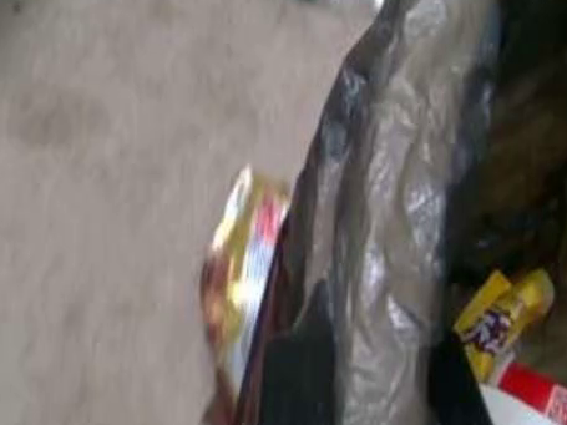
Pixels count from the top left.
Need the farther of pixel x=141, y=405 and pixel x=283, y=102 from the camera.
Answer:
Pixel x=283, y=102
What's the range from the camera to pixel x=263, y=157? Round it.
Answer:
Around 63 centimeters
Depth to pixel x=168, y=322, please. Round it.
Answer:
Around 52 centimeters
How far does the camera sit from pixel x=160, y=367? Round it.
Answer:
Around 50 centimeters
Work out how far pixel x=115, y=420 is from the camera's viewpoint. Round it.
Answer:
Around 47 centimeters
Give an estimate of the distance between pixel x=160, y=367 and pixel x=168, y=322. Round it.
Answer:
Around 3 centimeters
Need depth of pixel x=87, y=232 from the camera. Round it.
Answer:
Around 57 centimeters
